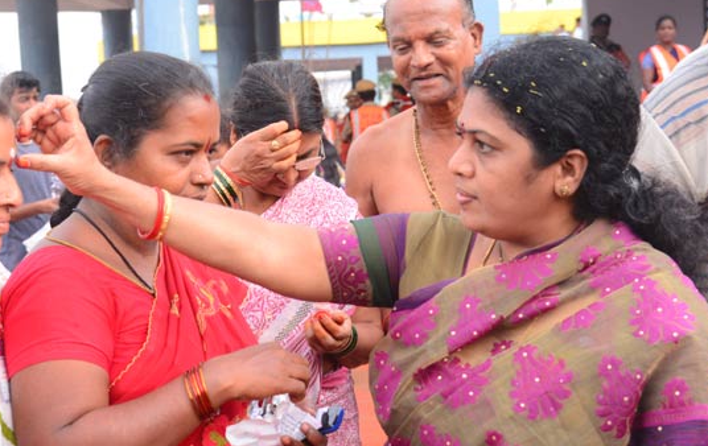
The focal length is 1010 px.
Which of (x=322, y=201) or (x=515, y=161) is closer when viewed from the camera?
(x=515, y=161)

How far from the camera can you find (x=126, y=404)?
178 cm

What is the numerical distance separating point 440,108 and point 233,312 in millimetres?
1235

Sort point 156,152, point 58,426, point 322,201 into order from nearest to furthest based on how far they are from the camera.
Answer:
point 58,426
point 156,152
point 322,201

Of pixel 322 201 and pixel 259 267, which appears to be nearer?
pixel 259 267

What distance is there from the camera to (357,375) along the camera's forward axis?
708 centimetres

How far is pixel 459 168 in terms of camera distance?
1.80 meters

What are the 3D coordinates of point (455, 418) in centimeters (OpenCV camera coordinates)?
(17, 33, 173)

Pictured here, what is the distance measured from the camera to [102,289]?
6.17ft

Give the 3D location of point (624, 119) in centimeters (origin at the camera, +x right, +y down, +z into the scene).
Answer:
(47, -18, 179)

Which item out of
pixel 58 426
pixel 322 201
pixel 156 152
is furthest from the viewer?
pixel 322 201

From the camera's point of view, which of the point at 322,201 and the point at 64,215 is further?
the point at 322,201

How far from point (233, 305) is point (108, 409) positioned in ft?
1.74

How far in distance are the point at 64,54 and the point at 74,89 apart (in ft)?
9.34

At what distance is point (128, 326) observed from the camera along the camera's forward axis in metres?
1.91

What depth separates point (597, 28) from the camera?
12.1 metres

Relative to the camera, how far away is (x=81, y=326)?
180 cm

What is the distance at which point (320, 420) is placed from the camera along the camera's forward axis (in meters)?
2.11

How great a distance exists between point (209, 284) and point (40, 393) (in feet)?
1.74

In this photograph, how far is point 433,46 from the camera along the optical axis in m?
3.13

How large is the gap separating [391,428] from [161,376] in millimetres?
444

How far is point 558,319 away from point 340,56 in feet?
87.5

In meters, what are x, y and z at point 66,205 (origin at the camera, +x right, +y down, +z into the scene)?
(-0.64, -0.04, 2.22)
